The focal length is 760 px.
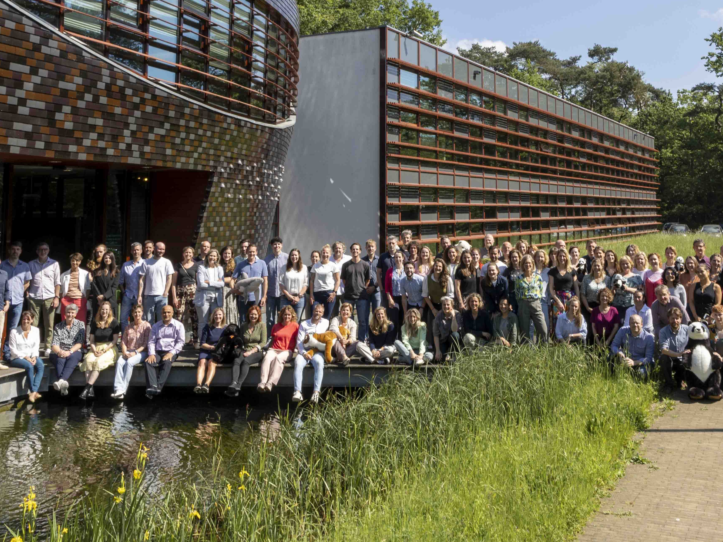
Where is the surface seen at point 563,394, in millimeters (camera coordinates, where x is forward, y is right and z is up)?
(7575, 2048, -1250)

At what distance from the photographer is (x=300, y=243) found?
59.1 ft

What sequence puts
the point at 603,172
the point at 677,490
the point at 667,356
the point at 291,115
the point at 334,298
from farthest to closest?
the point at 603,172
the point at 291,115
the point at 334,298
the point at 667,356
the point at 677,490

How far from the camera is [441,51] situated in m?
20.0

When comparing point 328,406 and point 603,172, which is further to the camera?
point 603,172

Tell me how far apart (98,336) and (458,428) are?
5782mm

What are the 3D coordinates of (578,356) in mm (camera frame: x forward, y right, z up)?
(8579, 2497, -984)

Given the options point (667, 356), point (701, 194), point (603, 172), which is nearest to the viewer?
point (667, 356)

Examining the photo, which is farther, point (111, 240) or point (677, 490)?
point (111, 240)

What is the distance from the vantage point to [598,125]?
3322 cm

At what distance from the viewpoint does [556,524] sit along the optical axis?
4957 mm

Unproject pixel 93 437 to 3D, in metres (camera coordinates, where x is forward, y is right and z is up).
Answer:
(8.89, -2.98, -1.87)

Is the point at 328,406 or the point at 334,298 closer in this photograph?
the point at 328,406

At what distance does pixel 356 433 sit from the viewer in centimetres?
649

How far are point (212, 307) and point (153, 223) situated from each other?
3.63 metres

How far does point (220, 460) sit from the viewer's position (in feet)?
19.5

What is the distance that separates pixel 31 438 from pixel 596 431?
6.13 metres

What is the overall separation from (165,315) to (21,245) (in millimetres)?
2963

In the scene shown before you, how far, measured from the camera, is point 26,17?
9679mm

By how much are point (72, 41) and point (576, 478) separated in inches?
331

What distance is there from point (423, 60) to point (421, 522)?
15834 mm

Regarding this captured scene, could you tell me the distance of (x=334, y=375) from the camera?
34.5 feet

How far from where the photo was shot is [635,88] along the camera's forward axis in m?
63.9
